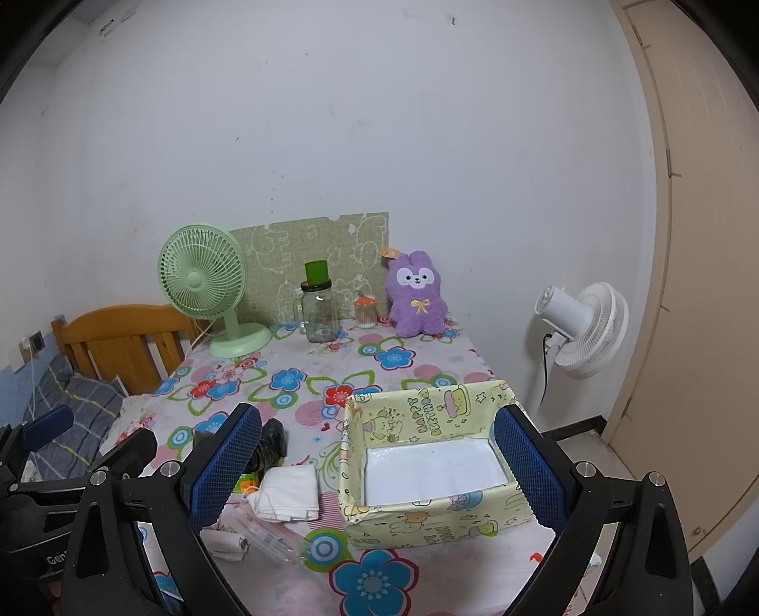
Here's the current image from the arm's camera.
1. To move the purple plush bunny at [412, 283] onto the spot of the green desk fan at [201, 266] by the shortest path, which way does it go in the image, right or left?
Left
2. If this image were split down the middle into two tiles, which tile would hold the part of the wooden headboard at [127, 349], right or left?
Left
